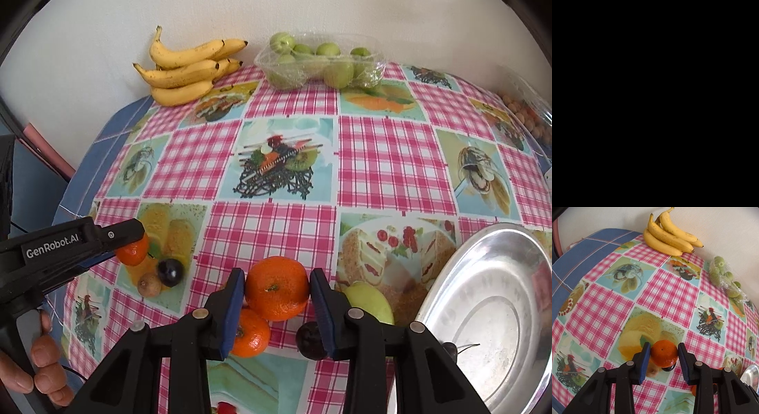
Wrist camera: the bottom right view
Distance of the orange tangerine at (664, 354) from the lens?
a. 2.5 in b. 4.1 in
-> b
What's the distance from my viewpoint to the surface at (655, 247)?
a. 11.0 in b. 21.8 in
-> a
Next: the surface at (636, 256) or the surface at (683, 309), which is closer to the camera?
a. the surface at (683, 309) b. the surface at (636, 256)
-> a
